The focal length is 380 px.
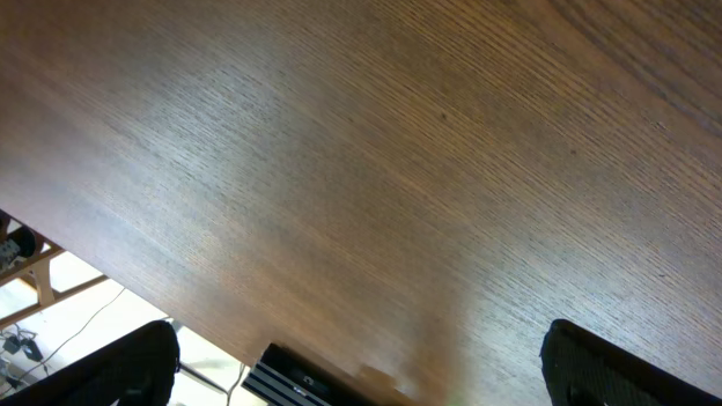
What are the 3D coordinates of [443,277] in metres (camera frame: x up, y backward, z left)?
(-0.049, -0.247, -0.055)

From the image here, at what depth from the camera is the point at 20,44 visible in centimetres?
25.8

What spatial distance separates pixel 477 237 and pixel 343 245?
9.0 centimetres

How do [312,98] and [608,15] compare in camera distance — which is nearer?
[608,15]

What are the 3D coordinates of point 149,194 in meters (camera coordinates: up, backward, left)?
(0.006, -0.293, 0.165)

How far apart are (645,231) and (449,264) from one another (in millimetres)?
106

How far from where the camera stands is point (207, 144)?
0.825 ft

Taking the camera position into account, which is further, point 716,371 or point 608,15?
point 716,371

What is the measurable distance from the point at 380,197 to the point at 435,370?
6.22 inches

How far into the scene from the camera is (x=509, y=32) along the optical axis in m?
0.168

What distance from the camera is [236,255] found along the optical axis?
0.975 ft

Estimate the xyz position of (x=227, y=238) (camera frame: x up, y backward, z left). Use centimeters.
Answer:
(-2.8, -29.1, 10.3)

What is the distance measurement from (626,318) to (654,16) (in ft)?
0.548

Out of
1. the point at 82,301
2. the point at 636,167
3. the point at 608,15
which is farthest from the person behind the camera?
the point at 82,301

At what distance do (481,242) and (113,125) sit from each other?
26.6cm

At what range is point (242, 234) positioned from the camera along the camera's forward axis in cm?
28.3

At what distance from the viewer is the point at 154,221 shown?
30.7cm

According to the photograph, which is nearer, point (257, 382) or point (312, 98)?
point (312, 98)

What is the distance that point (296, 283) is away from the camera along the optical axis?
0.293 metres

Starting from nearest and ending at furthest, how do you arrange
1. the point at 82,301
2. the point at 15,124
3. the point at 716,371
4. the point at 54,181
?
the point at 716,371 → the point at 15,124 → the point at 54,181 → the point at 82,301

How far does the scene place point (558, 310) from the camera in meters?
0.233

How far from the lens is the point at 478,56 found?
0.176 m

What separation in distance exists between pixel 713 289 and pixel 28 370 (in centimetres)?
308.7
